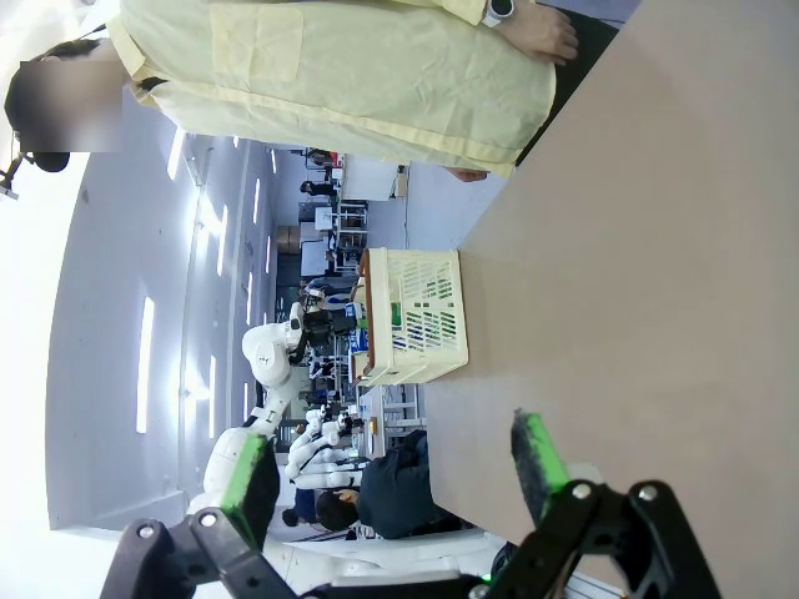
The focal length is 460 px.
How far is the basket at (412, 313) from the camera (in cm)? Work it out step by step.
True size ≈ 17.7 cm
Edge pixels: (372, 316), (464, 318)
Apparent size = √((464 − 372)² + (318 − 316)²) = 92 px
Depth = focal length × true size / apparent size = 460 × 17.7 / 92 = 88.5 cm
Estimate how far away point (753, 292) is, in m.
0.244
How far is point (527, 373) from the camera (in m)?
0.623
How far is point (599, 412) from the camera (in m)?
0.441
